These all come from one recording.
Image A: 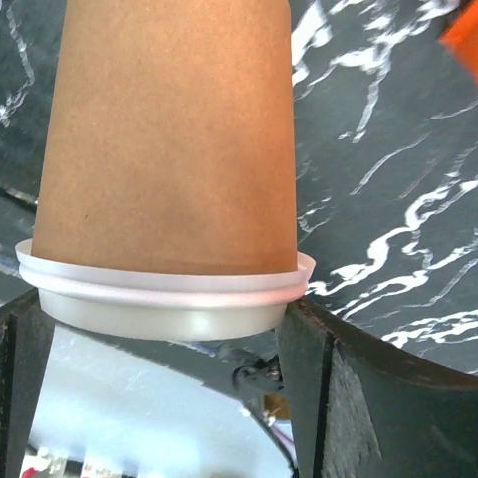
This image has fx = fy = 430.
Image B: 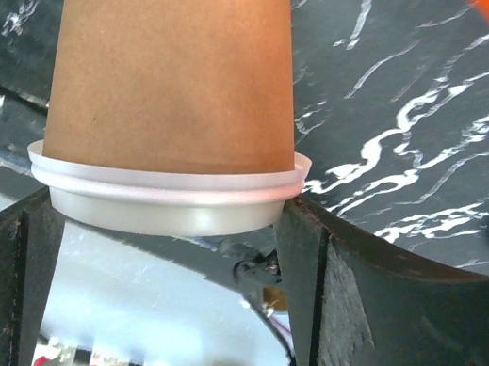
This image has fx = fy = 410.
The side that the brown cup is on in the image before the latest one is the left.
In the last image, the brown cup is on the left.
